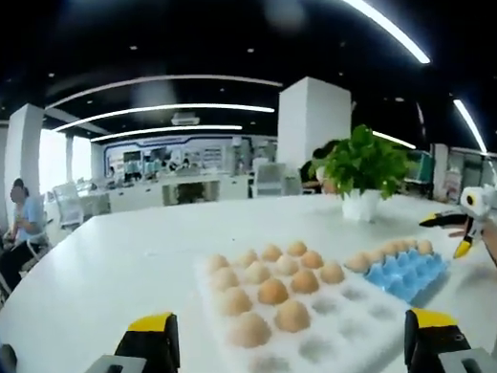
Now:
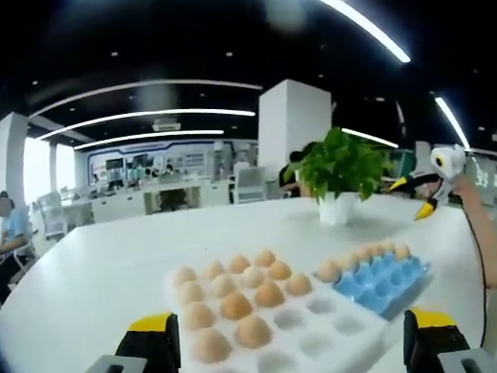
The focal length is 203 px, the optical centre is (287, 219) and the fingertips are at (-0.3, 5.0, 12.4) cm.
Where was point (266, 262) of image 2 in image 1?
[298, 252]
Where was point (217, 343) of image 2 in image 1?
[257, 327]
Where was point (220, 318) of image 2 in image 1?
[257, 304]
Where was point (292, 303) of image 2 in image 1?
[328, 290]
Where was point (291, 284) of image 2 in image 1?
[325, 272]
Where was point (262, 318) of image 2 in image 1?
[302, 303]
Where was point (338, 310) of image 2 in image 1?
[371, 298]
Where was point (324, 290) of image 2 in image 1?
[356, 279]
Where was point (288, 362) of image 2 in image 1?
[327, 345]
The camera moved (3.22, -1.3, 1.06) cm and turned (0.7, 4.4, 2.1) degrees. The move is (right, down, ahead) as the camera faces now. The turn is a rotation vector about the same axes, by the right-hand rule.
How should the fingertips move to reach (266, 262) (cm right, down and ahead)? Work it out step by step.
Match in image 1: (298, 252)
Lens distortion: small
Without the rotation = (298, 252) rotated by (-0.7, -4.4, -2.1) degrees = (284, 254)
Disparity in x = 284 − 266 = 18 px
Pixels from centre = 284 − 287 = -3 px
Depth = (focal length × move right − pixels from centre × move ahead) ÷ disparity = (203 × 3.22 − (-3) × 1.06) ÷ 18 = (653.66 − (-3.18)) ÷ 18 = 656.84 ÷ 18 = 36.5 cm
Right of the camera ≈ -4.0 cm
Down from the camera ≈ 7.8 cm
From the fingertips = (right, down, depth) − fingertips = (-4.0, 7.8, 36.5) − (-0.3, 5.0, 12.4) = (-3.7, 2.8, 24.1) cm
If I closed now, would that point be between the fingertips? no
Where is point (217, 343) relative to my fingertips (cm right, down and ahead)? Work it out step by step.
Match in image 1: (257, 327)
Lens distortion: too large to triangulate
Depth ≈ 17.1 cm
Right of the camera ≈ -7.2 cm
Down from the camera ≈ 12.7 cm
From the fingertips = (right, down, depth) − fingertips = (-7.2, 12.7, 17.1) − (-0.3, 5.0, 12.4) = (-6.9, 7.7, 4.7) cm
If I closed now, would that point be between the fingertips? no
